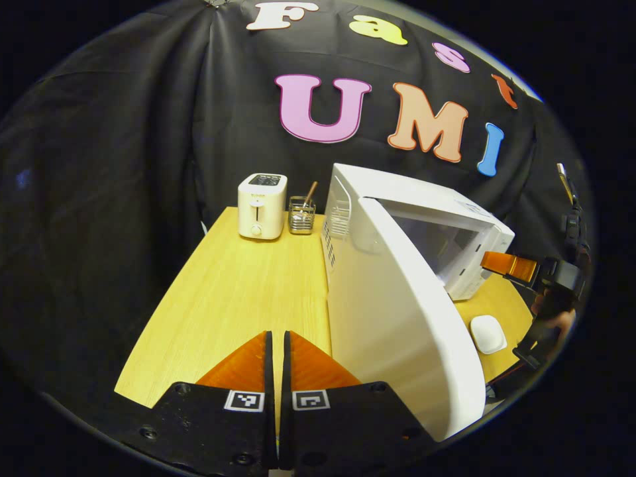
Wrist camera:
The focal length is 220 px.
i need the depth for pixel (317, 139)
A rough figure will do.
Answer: About 66 cm.
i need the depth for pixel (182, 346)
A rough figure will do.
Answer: About 25 cm.
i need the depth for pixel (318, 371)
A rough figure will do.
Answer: About 9 cm.
